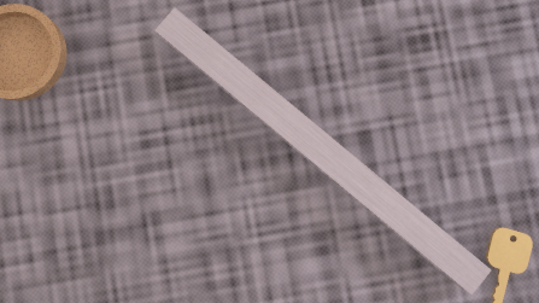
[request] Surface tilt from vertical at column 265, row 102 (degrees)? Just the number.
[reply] 90
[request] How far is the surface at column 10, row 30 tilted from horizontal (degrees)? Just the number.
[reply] 0
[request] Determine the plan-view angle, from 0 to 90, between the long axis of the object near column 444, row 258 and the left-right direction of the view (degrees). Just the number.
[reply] 40
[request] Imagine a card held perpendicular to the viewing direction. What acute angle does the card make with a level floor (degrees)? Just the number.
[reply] 6
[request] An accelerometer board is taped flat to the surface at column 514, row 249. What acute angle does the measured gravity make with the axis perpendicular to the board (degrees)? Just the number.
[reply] 0
